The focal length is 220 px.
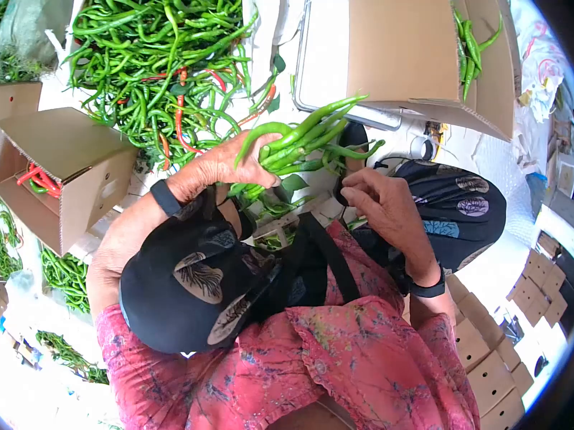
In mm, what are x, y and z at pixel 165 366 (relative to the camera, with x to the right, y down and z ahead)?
(-120, 163, 164)

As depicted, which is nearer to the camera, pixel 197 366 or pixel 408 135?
pixel 197 366

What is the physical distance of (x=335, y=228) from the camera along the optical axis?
16.78 inches

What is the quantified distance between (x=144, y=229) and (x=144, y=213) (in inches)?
0.83

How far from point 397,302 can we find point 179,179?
405 millimetres

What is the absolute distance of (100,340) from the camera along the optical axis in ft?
0.504

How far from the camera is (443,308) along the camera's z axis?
10.04 inches

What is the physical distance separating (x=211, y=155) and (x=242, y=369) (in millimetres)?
250

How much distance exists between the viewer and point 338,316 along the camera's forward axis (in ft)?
0.802

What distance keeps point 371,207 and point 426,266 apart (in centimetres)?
10.9

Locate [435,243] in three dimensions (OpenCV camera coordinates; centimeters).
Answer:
(23.9, 4.9, 29.2)

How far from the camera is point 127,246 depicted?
8.38 inches

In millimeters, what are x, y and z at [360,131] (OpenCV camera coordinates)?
(216, -233, 577)

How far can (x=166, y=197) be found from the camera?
9.56 inches

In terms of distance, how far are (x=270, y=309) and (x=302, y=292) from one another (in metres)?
0.055

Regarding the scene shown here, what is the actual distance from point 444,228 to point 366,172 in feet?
0.533

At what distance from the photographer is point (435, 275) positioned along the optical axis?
243 mm

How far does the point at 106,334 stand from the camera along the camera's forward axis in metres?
0.154

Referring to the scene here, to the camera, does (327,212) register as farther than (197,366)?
Yes

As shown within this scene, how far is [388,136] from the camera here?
1.986 ft
